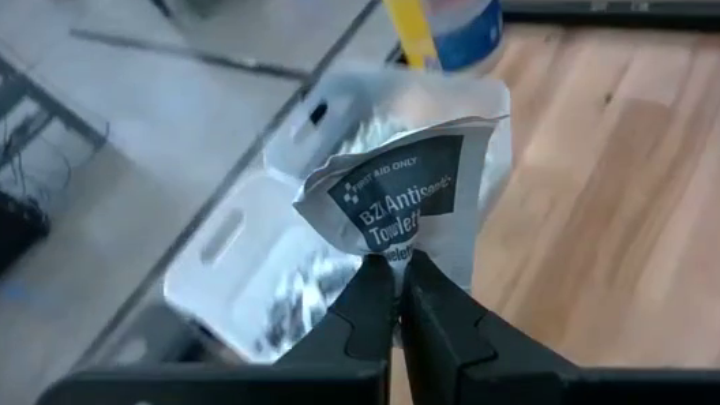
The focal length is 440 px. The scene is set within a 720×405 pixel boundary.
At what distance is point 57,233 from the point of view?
2.316 meters

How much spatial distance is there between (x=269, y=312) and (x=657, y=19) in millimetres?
446

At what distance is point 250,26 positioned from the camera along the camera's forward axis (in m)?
2.758

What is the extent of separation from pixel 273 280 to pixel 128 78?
10.565 ft

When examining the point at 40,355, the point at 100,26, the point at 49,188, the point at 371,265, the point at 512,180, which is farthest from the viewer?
the point at 100,26

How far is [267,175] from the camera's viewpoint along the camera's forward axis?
0.396 m

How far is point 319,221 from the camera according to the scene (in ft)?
0.332

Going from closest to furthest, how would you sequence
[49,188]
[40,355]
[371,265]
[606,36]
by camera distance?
[371,265] → [606,36] → [40,355] → [49,188]

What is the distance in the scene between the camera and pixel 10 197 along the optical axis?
2.257 metres

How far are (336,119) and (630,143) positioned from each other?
0.889ft

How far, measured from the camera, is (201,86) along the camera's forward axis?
258.5 cm

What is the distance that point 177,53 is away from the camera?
2.982 m

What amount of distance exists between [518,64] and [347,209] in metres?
0.421

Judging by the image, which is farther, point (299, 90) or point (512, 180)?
point (299, 90)

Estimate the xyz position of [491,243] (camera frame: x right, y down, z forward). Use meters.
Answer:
(0.107, 0.033, 0.360)

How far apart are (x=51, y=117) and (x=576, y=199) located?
3103 millimetres

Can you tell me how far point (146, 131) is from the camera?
2.548 m

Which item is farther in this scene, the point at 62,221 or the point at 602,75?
the point at 62,221

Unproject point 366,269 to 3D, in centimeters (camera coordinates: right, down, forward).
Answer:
(0.1, 1.4, 9.6)

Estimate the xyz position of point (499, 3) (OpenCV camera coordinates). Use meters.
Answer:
(0.142, -0.202, 0.447)

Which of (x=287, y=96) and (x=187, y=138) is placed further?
(x=187, y=138)

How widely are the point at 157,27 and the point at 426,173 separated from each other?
152.89 inches

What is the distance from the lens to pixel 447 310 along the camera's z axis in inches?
2.98
